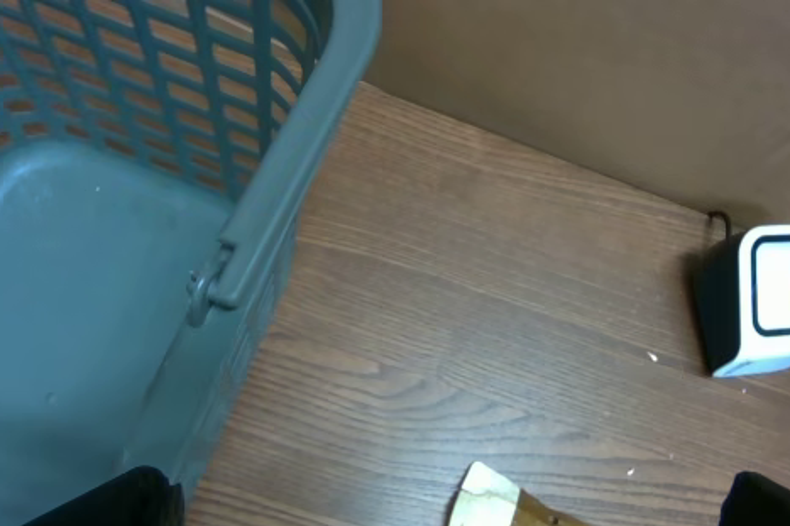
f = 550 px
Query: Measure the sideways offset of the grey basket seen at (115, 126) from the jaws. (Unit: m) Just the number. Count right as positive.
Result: -0.229
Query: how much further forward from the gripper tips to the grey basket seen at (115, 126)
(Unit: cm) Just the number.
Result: 33.1
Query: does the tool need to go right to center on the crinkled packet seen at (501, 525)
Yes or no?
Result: Yes
